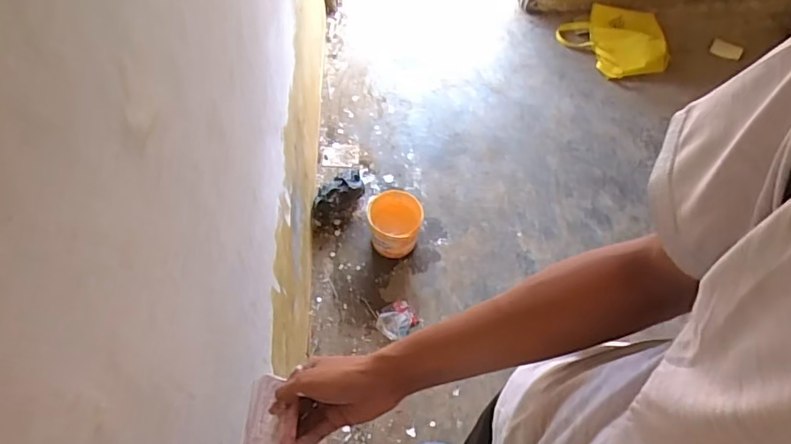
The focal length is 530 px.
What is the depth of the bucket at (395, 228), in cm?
157.6
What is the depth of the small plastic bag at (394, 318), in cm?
151.6
